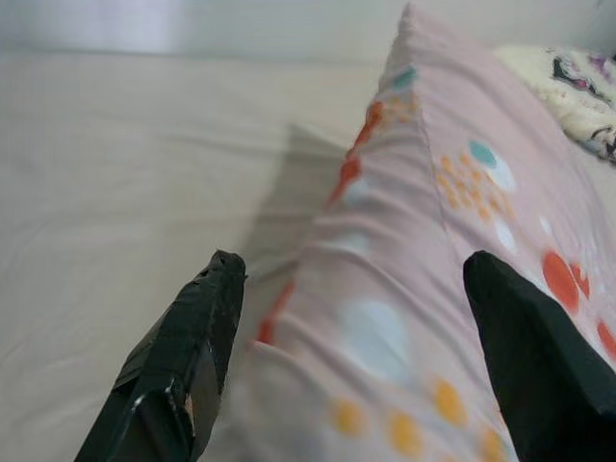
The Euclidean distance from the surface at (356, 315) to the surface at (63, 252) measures 315 mm.
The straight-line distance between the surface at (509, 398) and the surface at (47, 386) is 331 mm.
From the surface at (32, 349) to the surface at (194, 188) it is 236 mm.
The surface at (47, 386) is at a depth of 293 mm.
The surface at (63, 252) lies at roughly 374 mm from the camera.
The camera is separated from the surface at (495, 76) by 401 mm.
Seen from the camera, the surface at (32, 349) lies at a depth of 308 mm.
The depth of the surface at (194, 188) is 477 mm.
